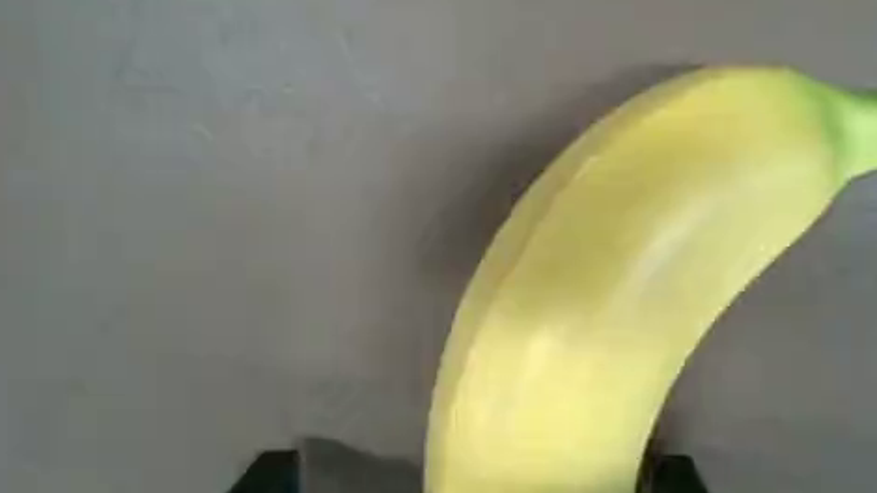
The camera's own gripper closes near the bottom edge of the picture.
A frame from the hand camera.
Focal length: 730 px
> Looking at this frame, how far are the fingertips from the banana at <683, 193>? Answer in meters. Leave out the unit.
0.079
